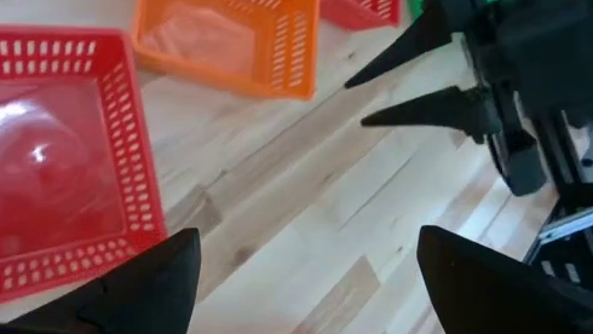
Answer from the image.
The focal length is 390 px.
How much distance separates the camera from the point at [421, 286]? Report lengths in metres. About 0.50 metres
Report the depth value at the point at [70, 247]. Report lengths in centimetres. About 27 centimetres
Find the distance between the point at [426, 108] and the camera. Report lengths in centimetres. About 27 centimetres
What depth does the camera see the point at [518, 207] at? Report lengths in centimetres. About 66 centimetres
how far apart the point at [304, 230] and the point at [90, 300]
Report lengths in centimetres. About 34 centimetres
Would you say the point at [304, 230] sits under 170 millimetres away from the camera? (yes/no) No
